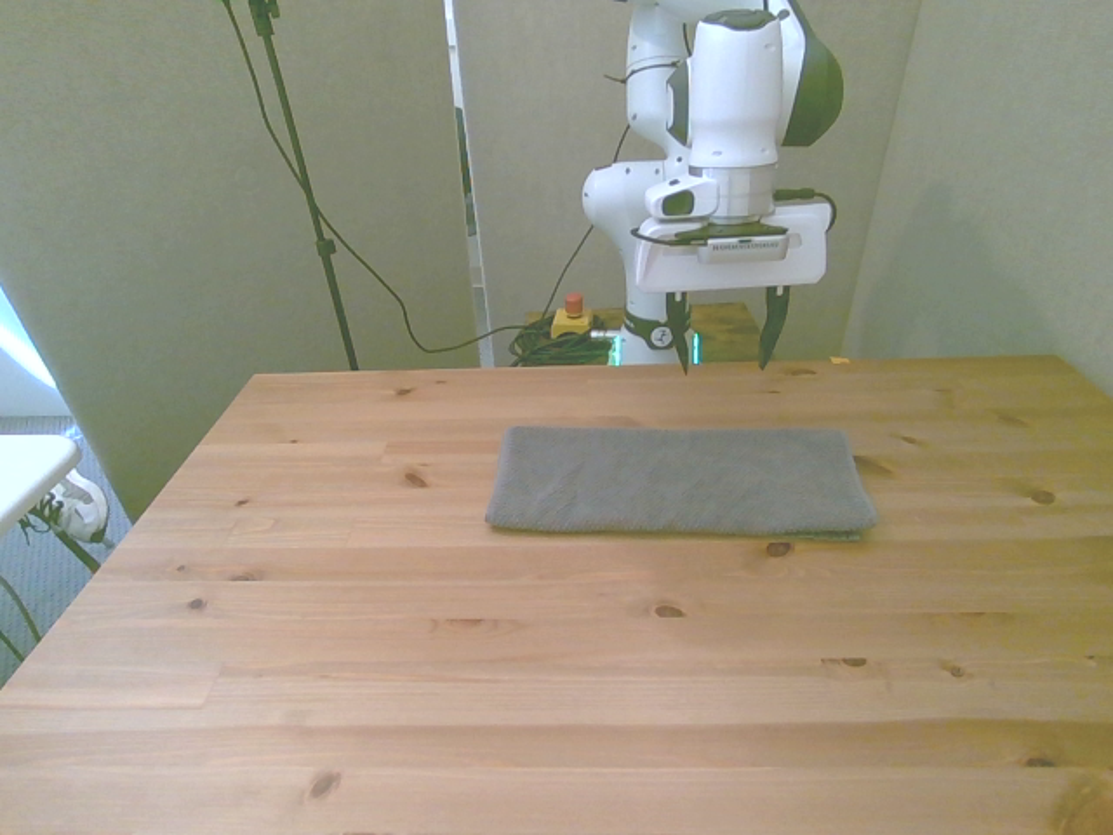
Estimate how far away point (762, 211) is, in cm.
66.0
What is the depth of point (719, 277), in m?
0.710
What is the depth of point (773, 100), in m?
0.616
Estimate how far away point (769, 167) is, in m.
0.646
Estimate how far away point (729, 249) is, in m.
0.699
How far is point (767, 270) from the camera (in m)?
0.706
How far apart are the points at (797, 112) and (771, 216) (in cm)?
11.3
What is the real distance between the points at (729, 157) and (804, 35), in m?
0.208
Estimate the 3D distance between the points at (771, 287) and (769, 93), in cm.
19.4
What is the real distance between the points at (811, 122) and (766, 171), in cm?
10.8
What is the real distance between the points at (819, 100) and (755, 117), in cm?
11.7
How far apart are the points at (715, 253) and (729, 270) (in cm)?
2.4
